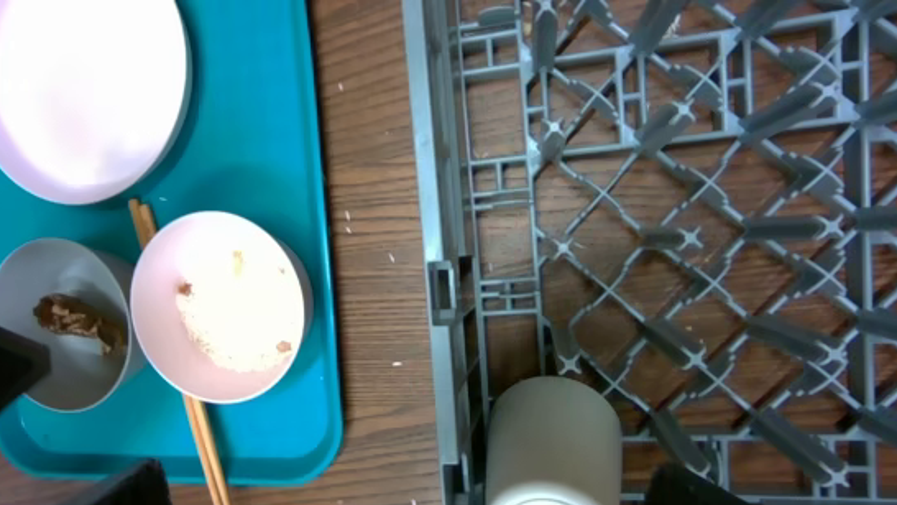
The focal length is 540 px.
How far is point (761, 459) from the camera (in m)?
0.305
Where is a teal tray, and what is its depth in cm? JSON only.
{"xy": [239, 166], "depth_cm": 36.5}
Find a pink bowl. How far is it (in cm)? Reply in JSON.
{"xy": [206, 236], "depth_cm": 34.7}
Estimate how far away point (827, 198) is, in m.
0.279
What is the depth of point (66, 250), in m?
0.369
